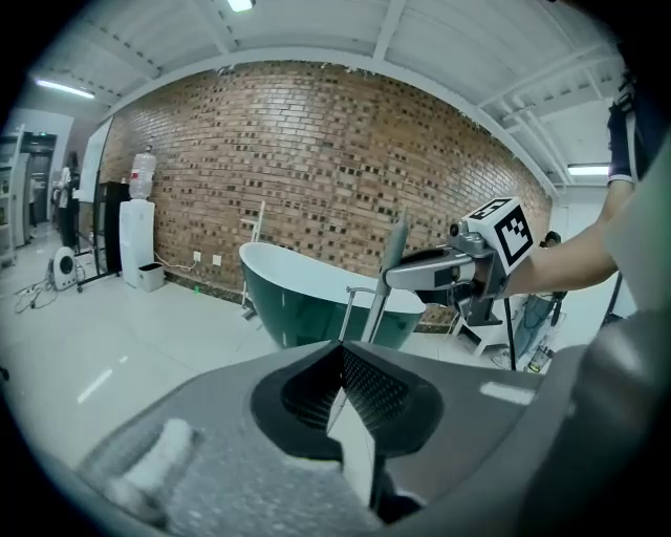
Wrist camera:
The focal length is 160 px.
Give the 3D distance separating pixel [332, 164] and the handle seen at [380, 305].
127.9 centimeters.
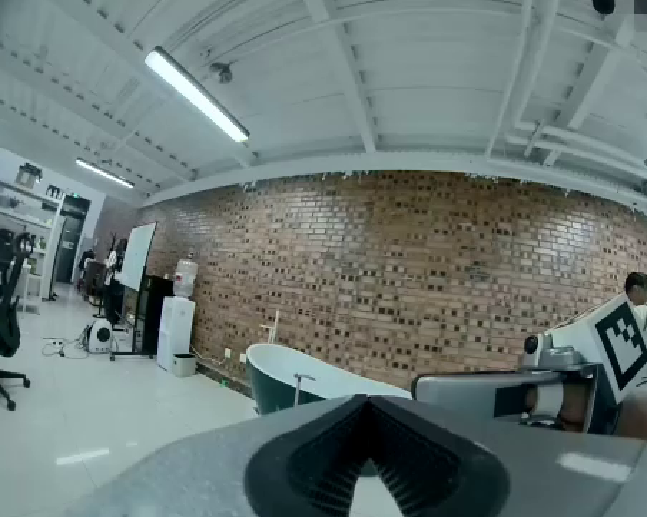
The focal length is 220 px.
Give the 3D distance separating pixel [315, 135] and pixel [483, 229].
205.0 centimeters.
